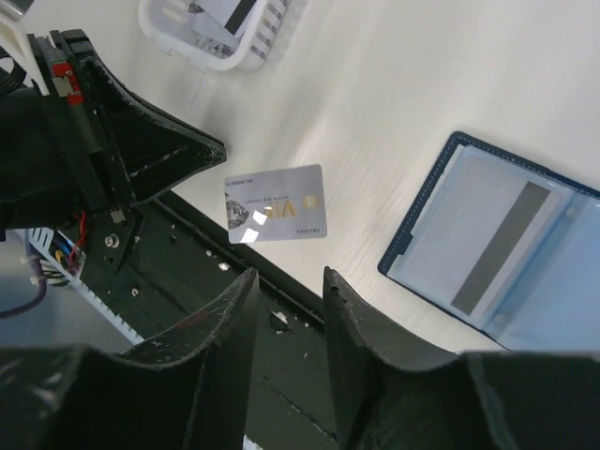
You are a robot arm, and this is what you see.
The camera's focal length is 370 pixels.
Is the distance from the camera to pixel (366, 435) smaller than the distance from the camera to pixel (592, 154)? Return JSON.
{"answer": true}
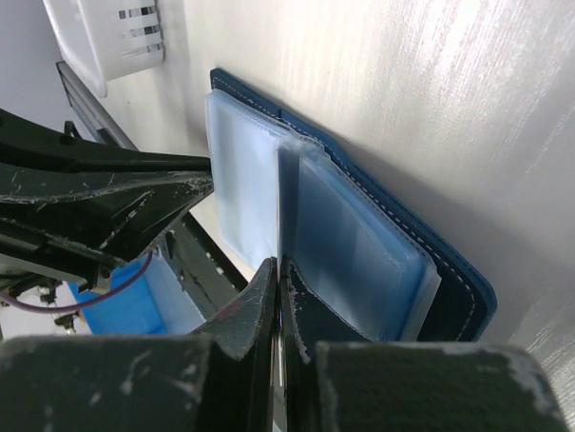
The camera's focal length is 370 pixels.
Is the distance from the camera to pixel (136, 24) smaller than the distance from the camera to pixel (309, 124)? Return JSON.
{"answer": false}
